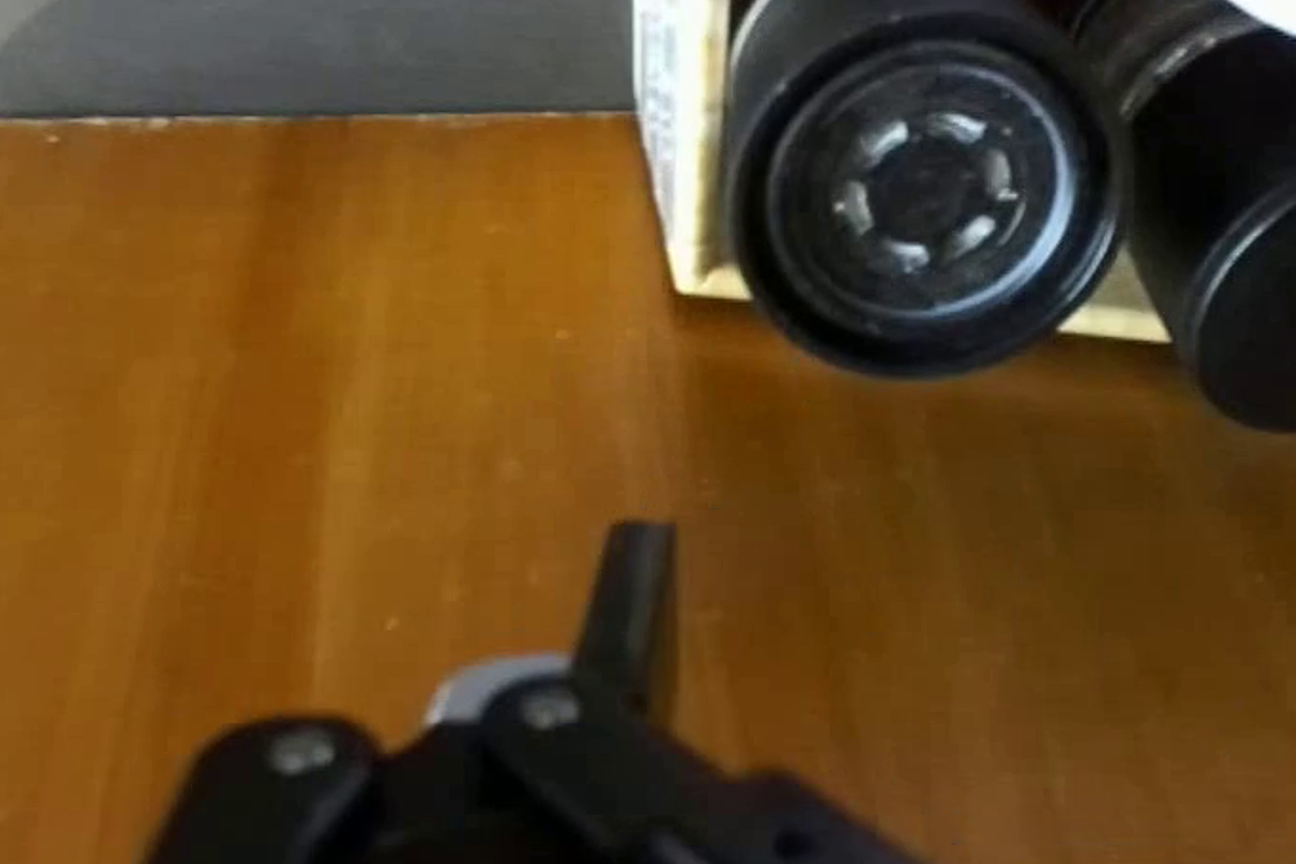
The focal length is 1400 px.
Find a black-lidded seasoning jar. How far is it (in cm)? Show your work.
Pixel: (922, 132)
Opposite edges: (725, 115), (1126, 143)
Span in pixels = sqrt((1126 - 725)^2 + (143 - 115)^2) = 402 px
True span ≈ 6.0 cm
Depth = focal length * true span / span in pixels = 1400 * 6.0 / 402 = 20.9 cm
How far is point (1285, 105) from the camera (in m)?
0.223
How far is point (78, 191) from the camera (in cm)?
31.0
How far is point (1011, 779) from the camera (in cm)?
21.4
